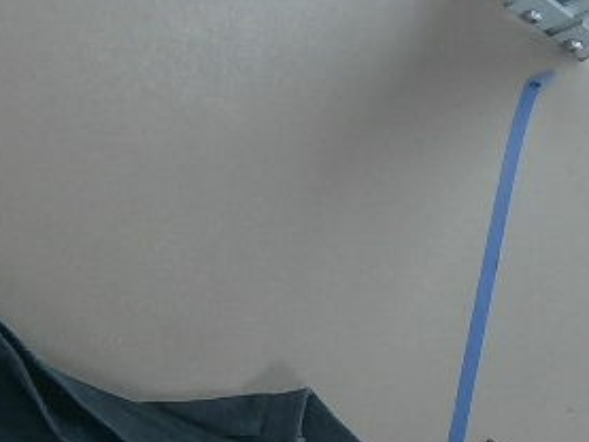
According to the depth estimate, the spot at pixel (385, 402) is 18 inches from the camera.
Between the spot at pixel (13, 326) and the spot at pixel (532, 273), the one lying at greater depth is the spot at pixel (532, 273).
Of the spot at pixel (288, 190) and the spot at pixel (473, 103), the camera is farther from the spot at pixel (473, 103).
